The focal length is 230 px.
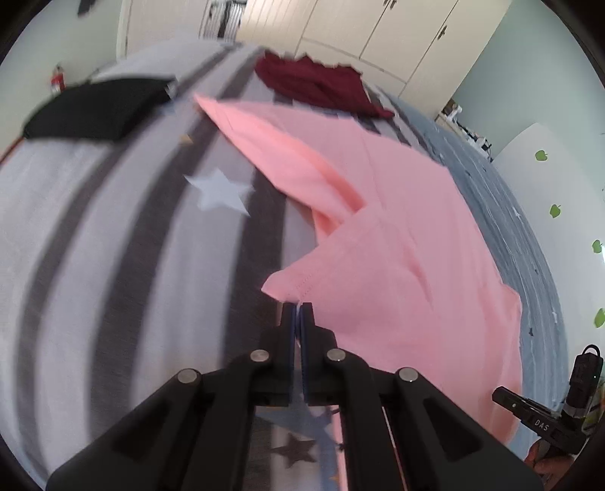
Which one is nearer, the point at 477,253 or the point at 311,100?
the point at 477,253

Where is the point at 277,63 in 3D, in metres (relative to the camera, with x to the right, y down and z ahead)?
(-0.054, -0.478, 0.459)

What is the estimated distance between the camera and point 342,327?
0.16 m

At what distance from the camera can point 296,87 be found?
1.366 ft

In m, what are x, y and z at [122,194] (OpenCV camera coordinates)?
(-0.184, -0.056, 0.188)

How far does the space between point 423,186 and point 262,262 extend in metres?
0.33

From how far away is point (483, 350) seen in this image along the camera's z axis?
219 mm

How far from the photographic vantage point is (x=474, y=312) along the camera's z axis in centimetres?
24.7

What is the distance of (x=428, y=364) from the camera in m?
0.18

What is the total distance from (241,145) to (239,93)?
203 millimetres

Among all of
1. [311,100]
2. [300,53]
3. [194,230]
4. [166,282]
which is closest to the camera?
[166,282]

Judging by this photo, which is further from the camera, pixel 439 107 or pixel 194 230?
pixel 439 107

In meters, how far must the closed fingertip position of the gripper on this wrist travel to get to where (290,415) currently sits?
0.09

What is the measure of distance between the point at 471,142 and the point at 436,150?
90.3cm

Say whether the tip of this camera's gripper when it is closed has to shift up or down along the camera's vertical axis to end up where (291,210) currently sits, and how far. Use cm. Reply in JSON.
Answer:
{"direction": "up", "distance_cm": 7.4}

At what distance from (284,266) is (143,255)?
0.415 ft

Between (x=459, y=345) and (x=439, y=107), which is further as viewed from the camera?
(x=439, y=107)

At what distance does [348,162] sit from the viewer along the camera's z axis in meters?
0.33

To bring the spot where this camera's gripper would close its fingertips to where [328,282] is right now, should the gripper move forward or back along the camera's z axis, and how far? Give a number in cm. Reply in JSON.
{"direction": "forward", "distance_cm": 4.1}

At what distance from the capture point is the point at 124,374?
114 mm

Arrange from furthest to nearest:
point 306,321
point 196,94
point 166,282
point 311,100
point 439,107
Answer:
point 439,107 → point 311,100 → point 196,94 → point 166,282 → point 306,321

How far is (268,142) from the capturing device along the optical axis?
0.28m

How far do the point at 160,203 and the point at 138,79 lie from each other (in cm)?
31.6

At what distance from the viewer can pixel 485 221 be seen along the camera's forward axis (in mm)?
478

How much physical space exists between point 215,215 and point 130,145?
176mm

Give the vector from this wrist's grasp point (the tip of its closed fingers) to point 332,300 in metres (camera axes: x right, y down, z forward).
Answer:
(0.025, 0.004, 0.035)

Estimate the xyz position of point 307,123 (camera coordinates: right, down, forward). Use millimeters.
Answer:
(16, -216, 363)
